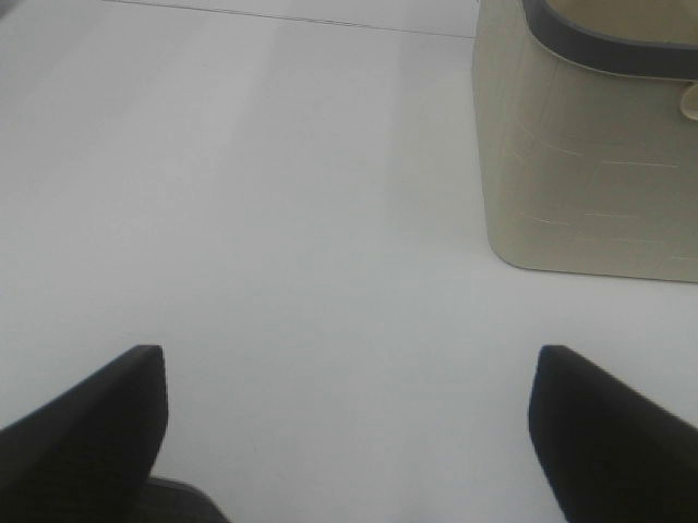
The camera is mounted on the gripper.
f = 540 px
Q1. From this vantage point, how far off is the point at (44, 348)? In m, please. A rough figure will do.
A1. About 0.40 m.

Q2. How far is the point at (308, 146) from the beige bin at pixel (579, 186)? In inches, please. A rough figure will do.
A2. About 11 in.

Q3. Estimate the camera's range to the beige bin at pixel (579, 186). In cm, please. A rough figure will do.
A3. About 36 cm.

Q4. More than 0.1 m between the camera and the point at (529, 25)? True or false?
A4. True.

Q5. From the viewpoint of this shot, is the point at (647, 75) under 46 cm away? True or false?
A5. True.

